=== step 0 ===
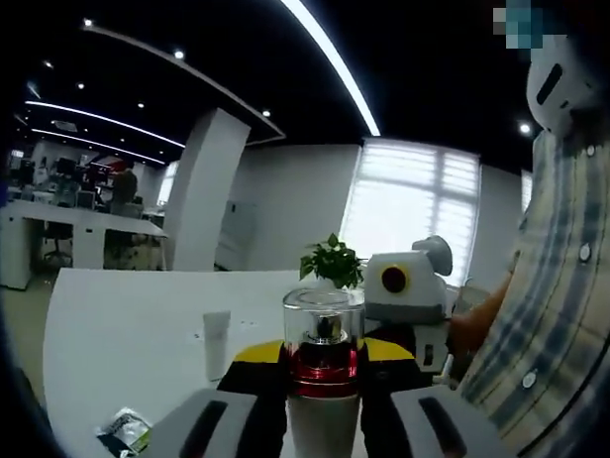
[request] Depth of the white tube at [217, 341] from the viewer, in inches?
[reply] 12.3 inches
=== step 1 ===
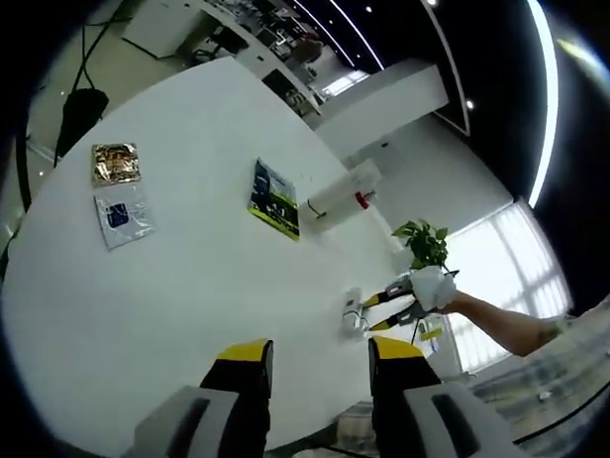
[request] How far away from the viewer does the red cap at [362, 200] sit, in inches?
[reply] 16.4 inches
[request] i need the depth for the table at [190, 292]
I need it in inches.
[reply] 6.9 inches
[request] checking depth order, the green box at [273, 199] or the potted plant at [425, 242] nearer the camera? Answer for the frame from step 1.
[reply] The green box
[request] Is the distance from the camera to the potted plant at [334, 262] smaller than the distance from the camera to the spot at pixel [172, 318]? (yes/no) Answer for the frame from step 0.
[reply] No
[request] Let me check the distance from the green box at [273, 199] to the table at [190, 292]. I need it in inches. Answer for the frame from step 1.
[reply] 9.4 inches
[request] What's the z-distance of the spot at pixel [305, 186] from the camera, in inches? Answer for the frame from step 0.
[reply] 123.1 inches
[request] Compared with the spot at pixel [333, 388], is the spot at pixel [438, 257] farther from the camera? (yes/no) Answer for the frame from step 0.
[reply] Yes
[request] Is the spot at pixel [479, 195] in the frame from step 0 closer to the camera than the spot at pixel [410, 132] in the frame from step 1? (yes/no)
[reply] Yes
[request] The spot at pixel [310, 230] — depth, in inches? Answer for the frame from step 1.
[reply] 17.7 inches
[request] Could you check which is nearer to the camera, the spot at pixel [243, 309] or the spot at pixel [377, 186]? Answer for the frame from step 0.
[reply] The spot at pixel [243, 309]
